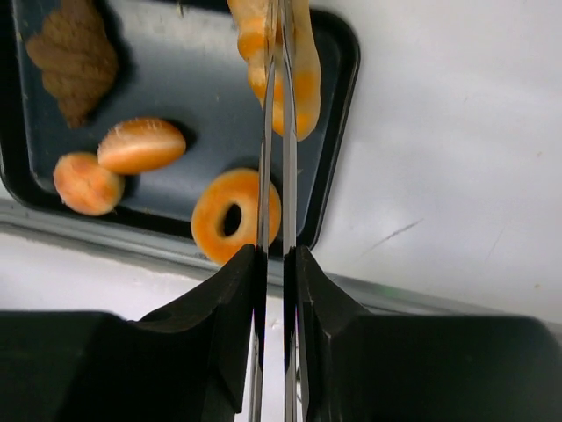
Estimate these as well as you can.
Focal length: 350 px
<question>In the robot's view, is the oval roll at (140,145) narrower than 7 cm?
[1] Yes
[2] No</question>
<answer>1</answer>
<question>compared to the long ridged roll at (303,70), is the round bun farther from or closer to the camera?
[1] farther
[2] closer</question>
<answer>1</answer>
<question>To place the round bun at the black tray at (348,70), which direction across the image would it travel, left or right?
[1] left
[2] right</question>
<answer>2</answer>
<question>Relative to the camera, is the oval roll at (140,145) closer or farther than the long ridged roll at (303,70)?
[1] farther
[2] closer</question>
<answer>1</answer>
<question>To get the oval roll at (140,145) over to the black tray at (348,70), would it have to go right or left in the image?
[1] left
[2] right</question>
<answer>2</answer>
